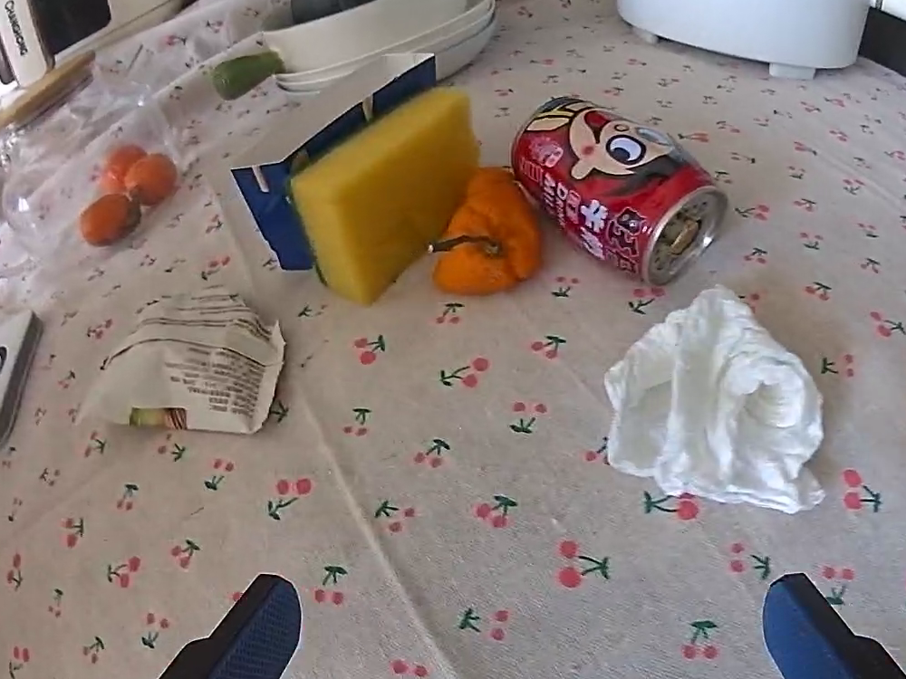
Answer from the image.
(1) How wide should I open the fingers to get around the orange pepper near (488, 249)? Give it in millimetres. Just the number.
Solution: 38
(2) Can you tell how far the orange pepper near (488, 249) is from the camera? Give it in millimetres. Just the number.
Solution: 202
(3) From the camera, how far is the yellow sponge near (382, 192)? Give it in millimetres. Just the number.
Solution: 191
